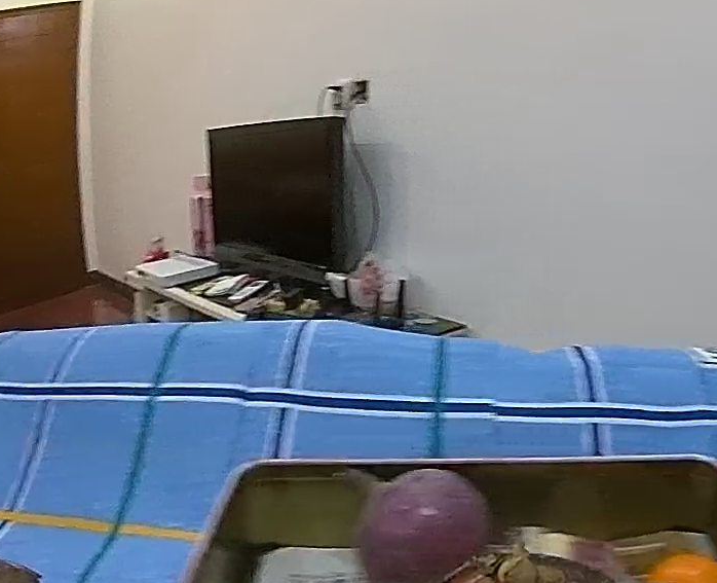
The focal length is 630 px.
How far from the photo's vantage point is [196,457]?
306 mm

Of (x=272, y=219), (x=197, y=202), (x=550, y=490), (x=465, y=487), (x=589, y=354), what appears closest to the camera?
(x=465, y=487)

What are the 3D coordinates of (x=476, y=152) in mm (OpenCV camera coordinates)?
(271, -344, 1509)

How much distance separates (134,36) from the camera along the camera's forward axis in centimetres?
326.7

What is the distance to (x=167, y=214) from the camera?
3.076 m

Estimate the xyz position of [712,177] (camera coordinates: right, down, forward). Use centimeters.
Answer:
(64.5, -24.6, 105.4)

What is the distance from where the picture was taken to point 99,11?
3.782 m

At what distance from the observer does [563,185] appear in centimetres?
133.0

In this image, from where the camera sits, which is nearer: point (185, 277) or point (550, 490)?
point (550, 490)

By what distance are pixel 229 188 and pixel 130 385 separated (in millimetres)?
1938

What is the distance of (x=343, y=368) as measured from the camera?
0.323 meters

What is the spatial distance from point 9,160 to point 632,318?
13.459 ft

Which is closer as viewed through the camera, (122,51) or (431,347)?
(431,347)

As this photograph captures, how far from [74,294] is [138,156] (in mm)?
1400

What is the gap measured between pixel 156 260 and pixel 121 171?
1.393 metres

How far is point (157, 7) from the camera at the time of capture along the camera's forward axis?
2970 mm

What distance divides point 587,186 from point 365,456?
1.140 m

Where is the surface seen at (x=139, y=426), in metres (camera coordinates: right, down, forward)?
(-0.121, 0.065, 0.323)

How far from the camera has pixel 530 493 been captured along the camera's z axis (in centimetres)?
23.9

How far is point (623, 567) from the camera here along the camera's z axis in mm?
225

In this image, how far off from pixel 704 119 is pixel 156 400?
1.109m

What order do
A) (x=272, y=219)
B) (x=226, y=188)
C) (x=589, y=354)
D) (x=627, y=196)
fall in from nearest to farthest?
(x=589, y=354) → (x=627, y=196) → (x=272, y=219) → (x=226, y=188)
